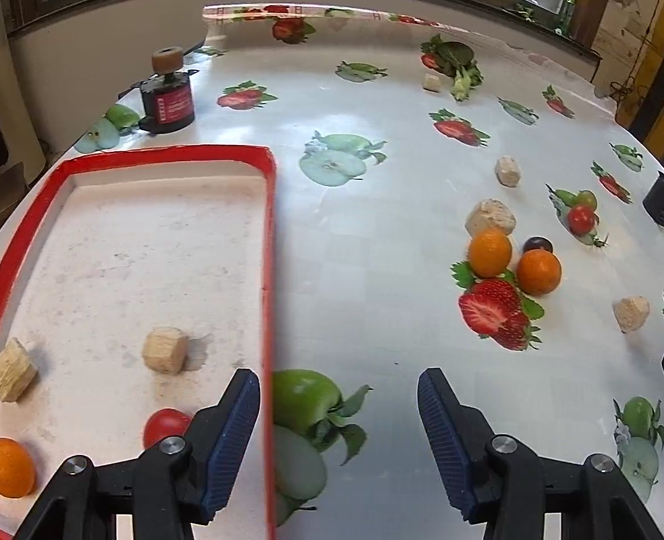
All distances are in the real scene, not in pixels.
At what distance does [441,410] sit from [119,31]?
176.0 cm

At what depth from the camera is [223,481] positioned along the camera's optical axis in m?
0.074

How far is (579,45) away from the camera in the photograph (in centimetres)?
91.5

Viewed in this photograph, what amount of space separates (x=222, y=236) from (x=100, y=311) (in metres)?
0.102

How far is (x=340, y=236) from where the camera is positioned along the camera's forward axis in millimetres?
258

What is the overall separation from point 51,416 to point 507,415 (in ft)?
0.908

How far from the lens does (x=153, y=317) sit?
197 millimetres

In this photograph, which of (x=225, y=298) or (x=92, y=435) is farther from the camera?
(x=225, y=298)

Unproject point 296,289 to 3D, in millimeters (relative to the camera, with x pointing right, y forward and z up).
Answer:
(-23, 225, -13)

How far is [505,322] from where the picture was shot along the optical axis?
0.733 ft

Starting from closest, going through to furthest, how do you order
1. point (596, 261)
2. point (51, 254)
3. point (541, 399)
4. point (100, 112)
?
point (541, 399)
point (51, 254)
point (596, 261)
point (100, 112)

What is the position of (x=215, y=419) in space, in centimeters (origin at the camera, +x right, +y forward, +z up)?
(-3.2, 8.7, -4.1)

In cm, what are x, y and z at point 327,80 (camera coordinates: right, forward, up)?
(-0.8, 44.3, 26.6)

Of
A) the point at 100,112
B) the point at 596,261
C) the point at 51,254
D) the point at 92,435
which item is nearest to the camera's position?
the point at 92,435

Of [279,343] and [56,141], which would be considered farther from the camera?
[56,141]

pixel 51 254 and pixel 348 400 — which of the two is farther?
pixel 51 254

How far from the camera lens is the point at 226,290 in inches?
8.51

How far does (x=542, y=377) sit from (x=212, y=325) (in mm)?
216

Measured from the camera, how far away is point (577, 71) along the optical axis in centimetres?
102.8

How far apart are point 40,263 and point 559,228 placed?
468 mm

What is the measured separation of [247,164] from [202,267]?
103 mm

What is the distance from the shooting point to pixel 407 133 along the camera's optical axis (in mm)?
366

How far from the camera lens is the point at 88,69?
1.187 meters
